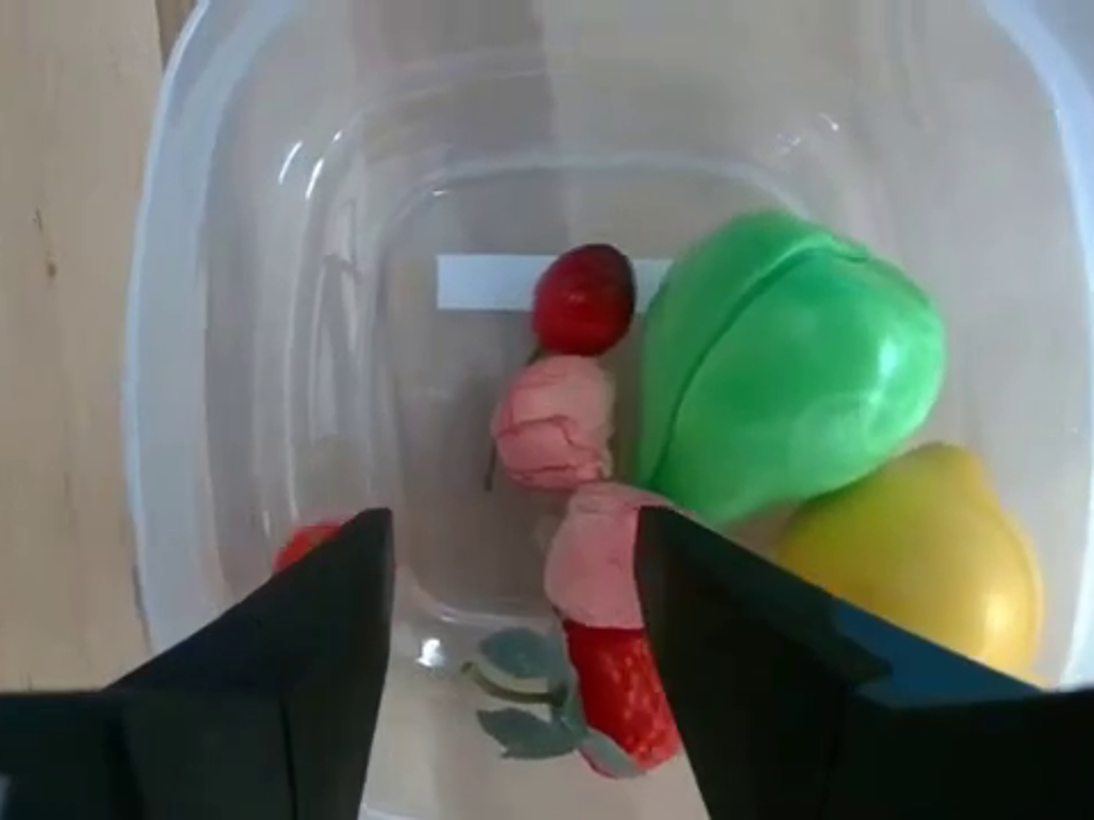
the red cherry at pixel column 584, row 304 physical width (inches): 0.7
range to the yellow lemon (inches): 4.8
